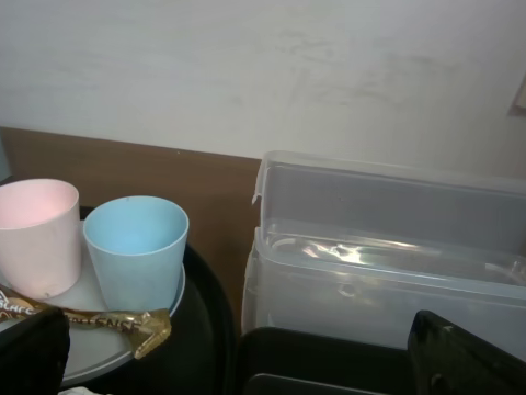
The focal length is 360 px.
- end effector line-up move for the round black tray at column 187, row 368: 37 millimeters left, 157 millimeters down
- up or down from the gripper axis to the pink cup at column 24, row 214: Down
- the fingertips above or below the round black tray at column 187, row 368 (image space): Above
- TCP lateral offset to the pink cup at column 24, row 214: 188 millimeters left
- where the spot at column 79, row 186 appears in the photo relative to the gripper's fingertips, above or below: Above
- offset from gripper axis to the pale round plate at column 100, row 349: 102 millimeters left, 142 millimeters down
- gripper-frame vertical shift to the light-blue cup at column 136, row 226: 79 millimeters down
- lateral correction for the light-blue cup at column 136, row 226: Left
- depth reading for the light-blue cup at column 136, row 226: 306 millimeters
